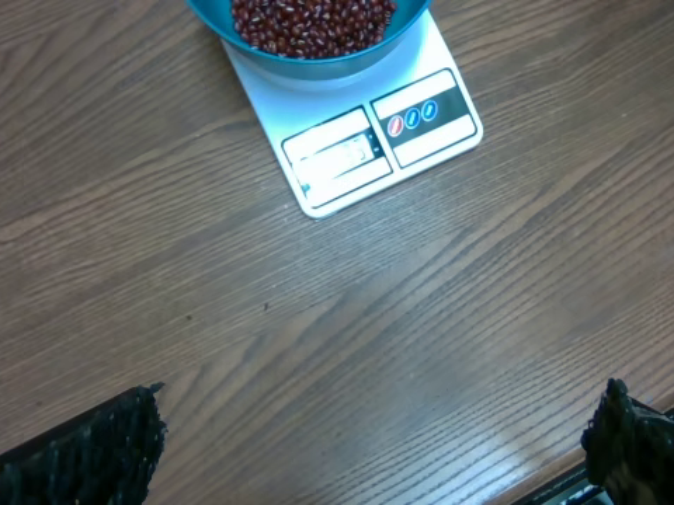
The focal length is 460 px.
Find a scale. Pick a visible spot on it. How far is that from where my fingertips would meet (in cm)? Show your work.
Where the fingertips would meet: pixel (380, 414), depth ~ 9.5 cm
Scale: pixel (369, 126), depth ~ 34.0 cm
Ahead = object depth - fingertip depth = 34.0 - 9.5 = 24.5 cm
Right of the fingertips ~ -1.0 cm
Down from the fingertips ~ -12.8 cm
Distance = sqrt(ahead**2 + right**2 + down**2) = sqrt(24.5**2 + (-1.0)**2 + (-12.8)**2) = 27.7 cm
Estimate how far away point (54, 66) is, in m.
0.347
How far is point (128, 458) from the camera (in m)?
0.084
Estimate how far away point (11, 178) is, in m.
0.339
